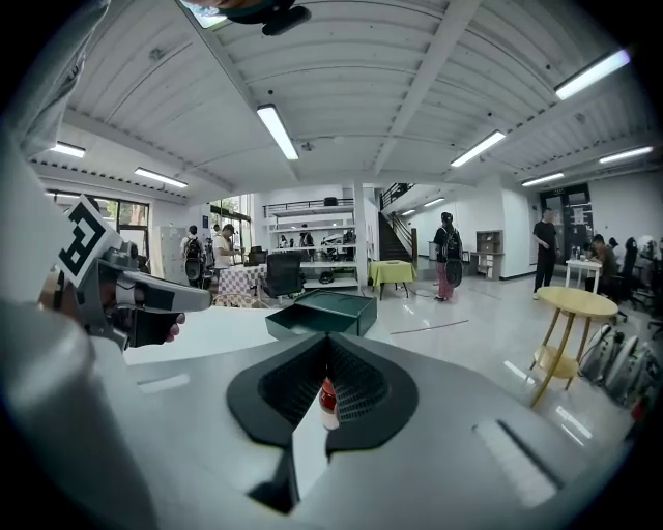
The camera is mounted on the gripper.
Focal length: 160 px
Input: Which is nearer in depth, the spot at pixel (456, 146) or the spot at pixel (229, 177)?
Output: The spot at pixel (456, 146).
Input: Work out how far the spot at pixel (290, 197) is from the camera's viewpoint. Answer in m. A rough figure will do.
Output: 5.1 m.
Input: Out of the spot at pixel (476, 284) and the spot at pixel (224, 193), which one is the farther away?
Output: The spot at pixel (224, 193).
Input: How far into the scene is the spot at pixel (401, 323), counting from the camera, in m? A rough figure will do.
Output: 1.9 m.
